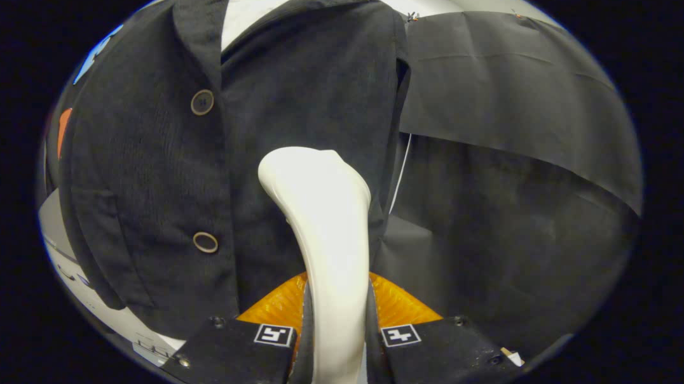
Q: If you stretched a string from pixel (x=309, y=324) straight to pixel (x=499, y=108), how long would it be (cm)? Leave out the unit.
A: 61.2
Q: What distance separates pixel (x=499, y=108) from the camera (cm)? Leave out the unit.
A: 37.0
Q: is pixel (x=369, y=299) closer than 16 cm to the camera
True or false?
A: true
